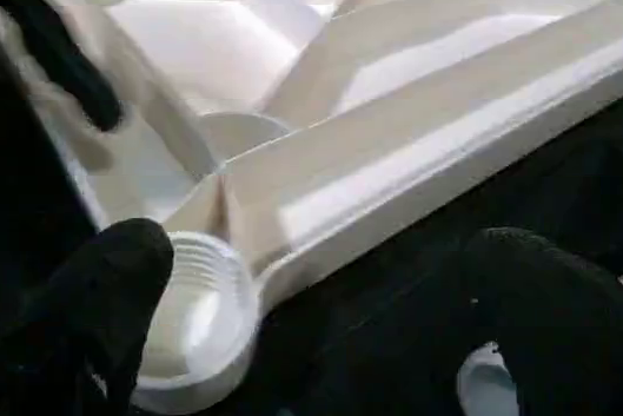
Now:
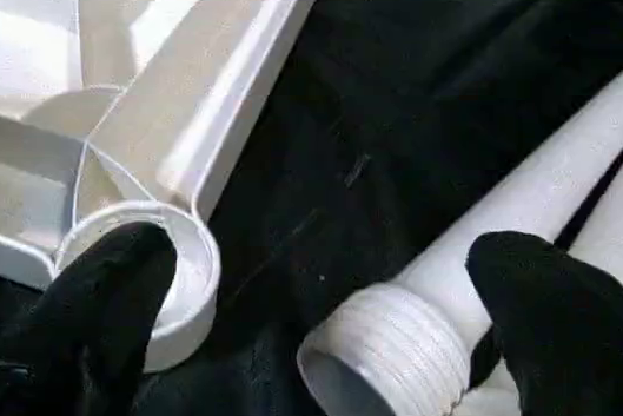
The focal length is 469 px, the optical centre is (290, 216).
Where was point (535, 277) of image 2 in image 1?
on the gripper
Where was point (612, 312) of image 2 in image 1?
on the gripper
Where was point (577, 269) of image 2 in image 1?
on the gripper
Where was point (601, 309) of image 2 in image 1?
on the gripper
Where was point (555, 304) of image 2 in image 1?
on the gripper
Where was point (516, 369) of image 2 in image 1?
on the gripper
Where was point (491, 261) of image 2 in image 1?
on the gripper
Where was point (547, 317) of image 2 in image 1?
on the gripper
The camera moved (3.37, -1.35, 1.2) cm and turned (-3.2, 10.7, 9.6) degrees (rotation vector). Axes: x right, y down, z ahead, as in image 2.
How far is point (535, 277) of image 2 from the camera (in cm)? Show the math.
Match in image 1: it moves with the camera, so can't triangulate
Estimated depth ≈ 8.0 cm
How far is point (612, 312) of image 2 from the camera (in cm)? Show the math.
Match in image 1: it moves with the camera, so can't triangulate
Estimated depth ≈ 6.9 cm
